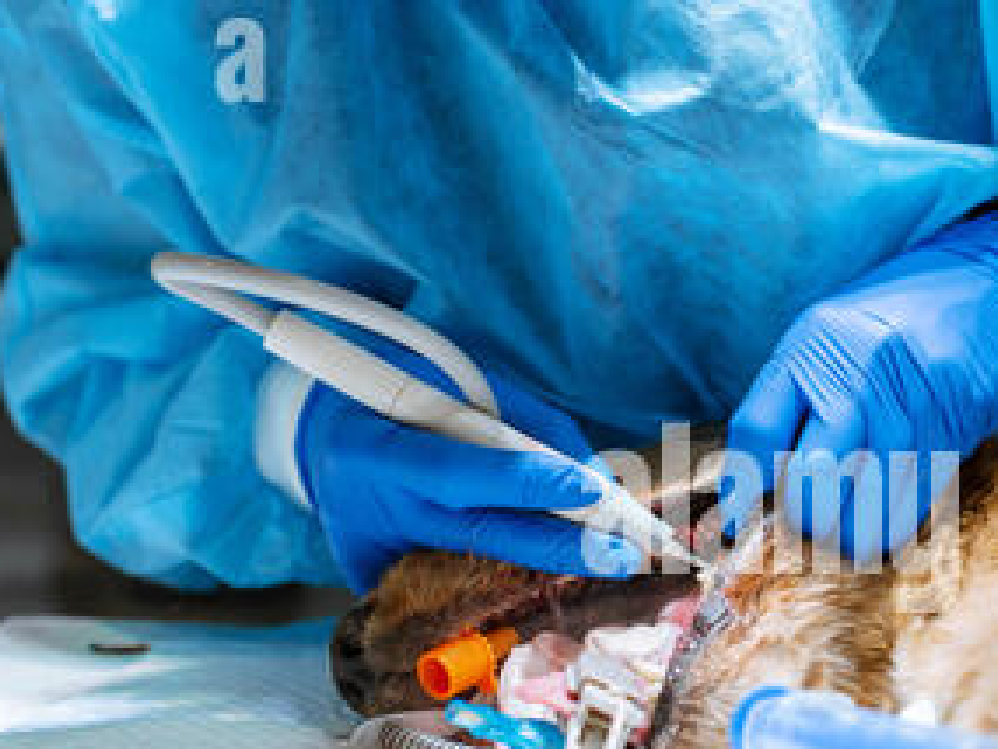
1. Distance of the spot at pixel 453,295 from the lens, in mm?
About 716 mm.
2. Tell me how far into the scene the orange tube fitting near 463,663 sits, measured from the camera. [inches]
24.6 in from the camera.
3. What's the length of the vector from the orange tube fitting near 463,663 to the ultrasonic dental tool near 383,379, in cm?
Looks like 10.4 cm.
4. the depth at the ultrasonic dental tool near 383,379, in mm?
About 630 mm from the camera.
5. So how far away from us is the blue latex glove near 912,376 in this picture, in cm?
61.6 cm.
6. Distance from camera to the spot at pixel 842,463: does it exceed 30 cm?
yes
